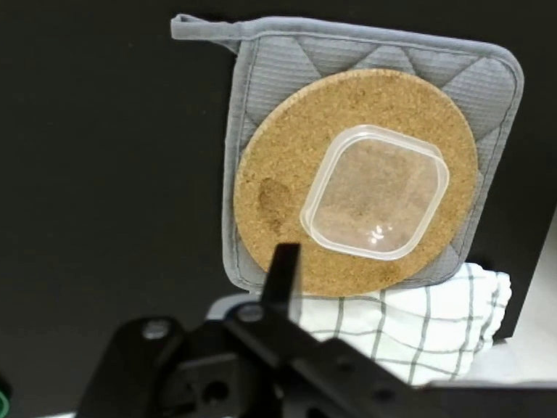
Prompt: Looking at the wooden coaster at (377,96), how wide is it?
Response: 17.9 cm

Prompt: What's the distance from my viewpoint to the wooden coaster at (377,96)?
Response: 34.8 cm

